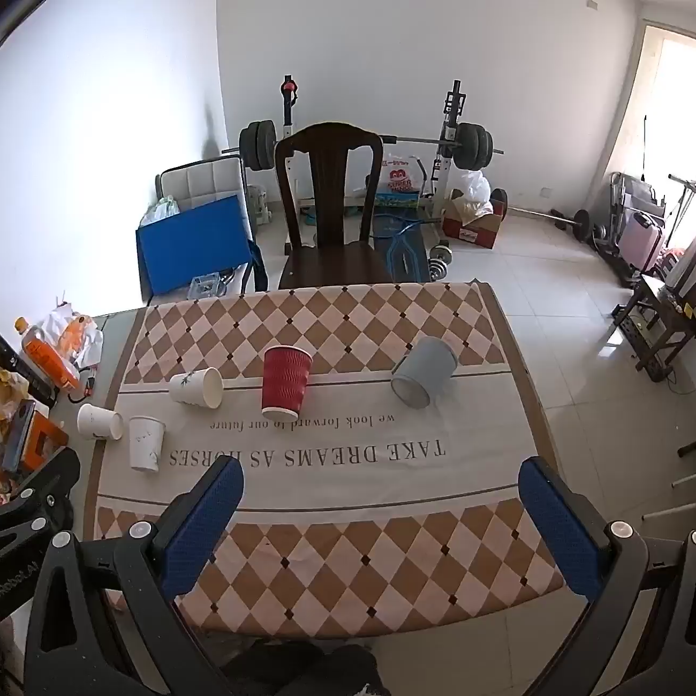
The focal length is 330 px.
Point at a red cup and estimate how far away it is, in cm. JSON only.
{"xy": [286, 363], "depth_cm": 52.4}
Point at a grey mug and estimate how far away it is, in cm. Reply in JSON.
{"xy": [420, 375], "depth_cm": 52.2}
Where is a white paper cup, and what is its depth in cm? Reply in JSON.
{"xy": [200, 387], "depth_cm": 49.3}
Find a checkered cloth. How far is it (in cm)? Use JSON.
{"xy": [399, 574], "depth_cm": 41.1}
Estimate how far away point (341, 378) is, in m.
0.599
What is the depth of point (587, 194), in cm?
222.9
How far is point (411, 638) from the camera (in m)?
0.816
